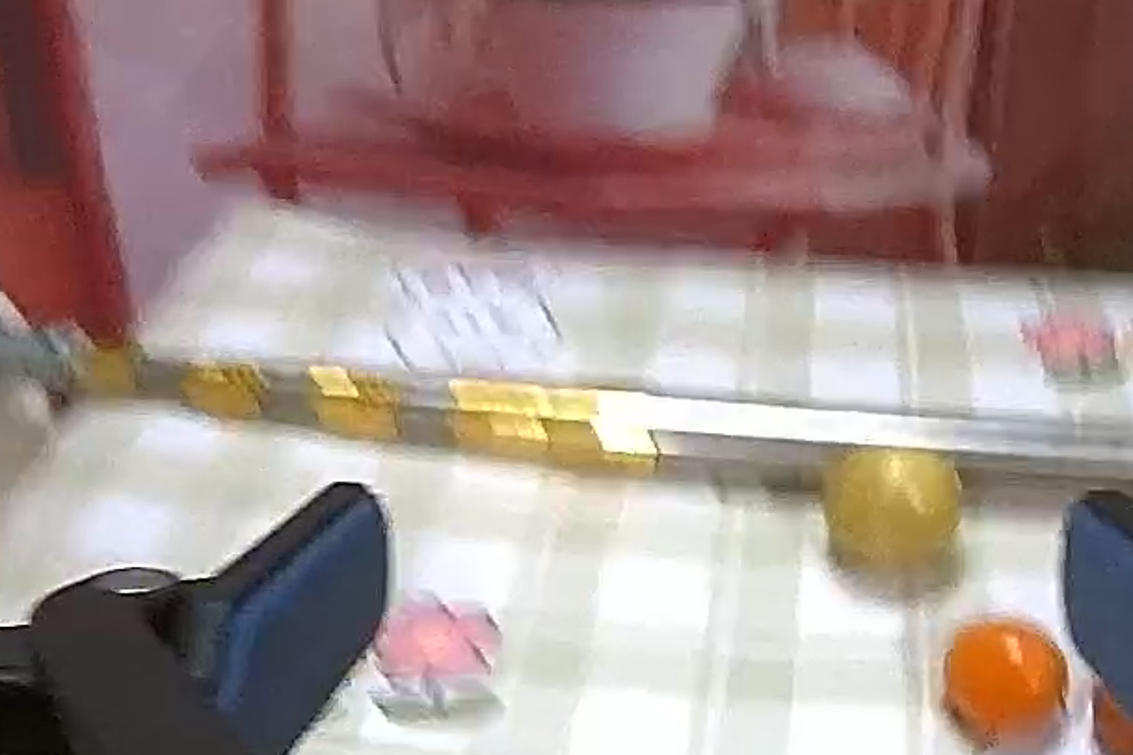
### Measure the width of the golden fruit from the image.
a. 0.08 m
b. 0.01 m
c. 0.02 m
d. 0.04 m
d

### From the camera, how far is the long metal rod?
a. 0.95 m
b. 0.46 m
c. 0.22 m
b

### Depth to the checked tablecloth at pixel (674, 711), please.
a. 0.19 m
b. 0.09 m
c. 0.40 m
c

